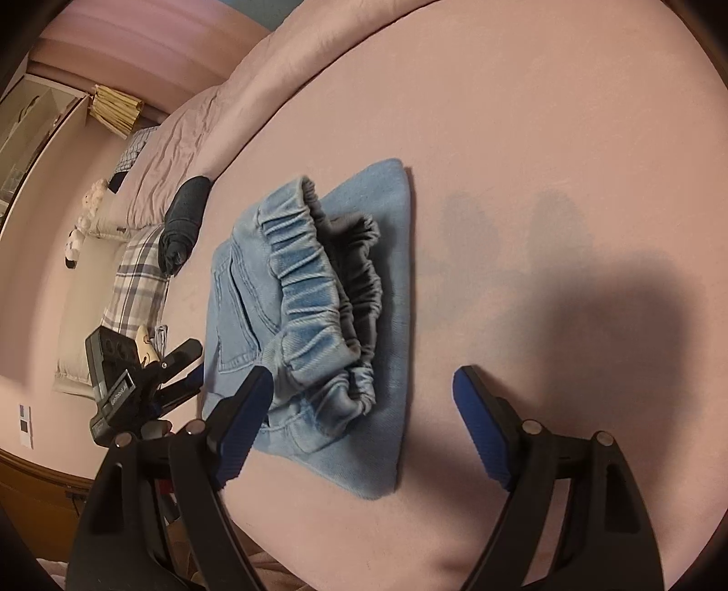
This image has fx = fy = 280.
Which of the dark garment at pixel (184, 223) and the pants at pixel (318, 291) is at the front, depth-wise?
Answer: The pants is closest.
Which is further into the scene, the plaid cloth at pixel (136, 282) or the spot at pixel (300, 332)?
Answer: The plaid cloth at pixel (136, 282) is the more distant one.
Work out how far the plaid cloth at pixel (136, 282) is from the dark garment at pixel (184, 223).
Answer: They're about 31.4 centimetres apart.
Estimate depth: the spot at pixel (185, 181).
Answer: Roughly 60.5 centimetres.
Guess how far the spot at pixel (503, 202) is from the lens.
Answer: Estimated at 11.5 centimetres.
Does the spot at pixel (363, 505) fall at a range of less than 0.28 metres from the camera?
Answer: Yes.
